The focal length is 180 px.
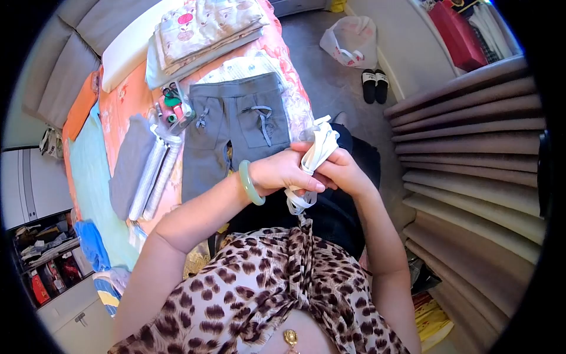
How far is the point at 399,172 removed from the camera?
0.95 meters

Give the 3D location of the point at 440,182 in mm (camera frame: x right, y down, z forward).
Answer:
(834, 34, 629)

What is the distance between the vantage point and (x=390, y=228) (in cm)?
27.5

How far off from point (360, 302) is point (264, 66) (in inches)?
22.28

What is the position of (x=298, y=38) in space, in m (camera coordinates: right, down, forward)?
(0.148, -0.895, 0.922)

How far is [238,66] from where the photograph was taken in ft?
1.47

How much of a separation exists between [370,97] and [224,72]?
0.92 m

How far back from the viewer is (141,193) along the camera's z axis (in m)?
0.47

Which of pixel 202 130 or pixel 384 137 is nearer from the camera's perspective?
pixel 202 130

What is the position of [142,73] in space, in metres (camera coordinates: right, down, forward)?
(-0.538, -0.417, 0.495)

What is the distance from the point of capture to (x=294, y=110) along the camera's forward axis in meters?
0.50

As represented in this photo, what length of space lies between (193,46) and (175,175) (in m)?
0.41

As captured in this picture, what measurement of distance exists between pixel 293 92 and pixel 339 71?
70.3 centimetres

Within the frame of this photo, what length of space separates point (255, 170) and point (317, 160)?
0.304 ft

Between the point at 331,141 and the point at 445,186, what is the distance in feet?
2.73

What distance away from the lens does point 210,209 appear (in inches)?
10.63

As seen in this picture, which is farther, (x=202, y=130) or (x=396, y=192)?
(x=396, y=192)

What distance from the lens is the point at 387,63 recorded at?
34.00 inches

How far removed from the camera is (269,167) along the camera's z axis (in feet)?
0.87

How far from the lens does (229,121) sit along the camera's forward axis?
1.534 feet
